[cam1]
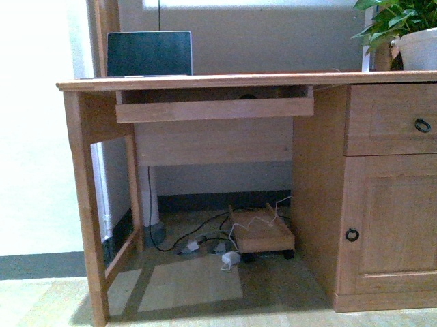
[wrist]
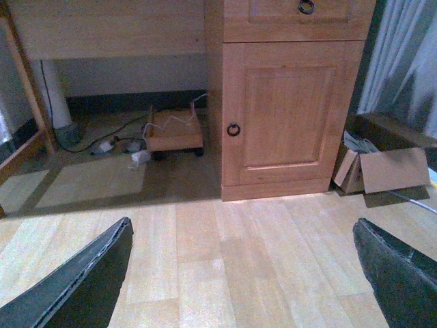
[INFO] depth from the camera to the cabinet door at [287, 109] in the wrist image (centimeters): 82.1
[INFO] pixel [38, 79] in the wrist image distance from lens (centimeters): 116.6
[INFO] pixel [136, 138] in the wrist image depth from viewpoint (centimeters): 146.7
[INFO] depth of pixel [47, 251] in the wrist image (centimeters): 81.3
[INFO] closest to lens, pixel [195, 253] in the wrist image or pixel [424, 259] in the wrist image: pixel [424, 259] in the wrist image
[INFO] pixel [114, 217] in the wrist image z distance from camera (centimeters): 94.3
